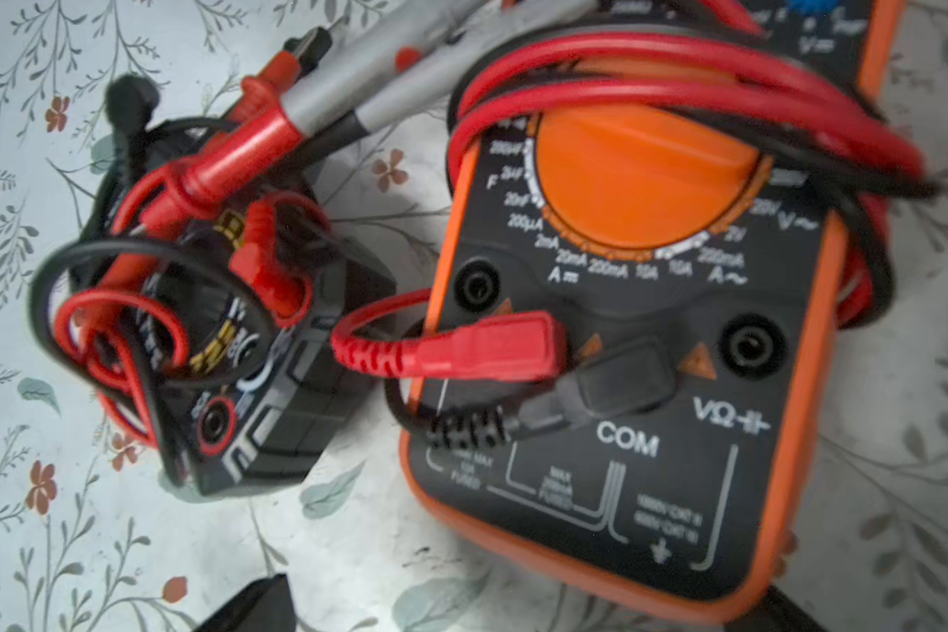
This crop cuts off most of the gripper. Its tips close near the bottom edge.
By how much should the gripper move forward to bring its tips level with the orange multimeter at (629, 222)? 2.9 cm
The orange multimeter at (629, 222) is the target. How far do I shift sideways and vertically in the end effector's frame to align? 2.1 cm right, 6.6 cm up
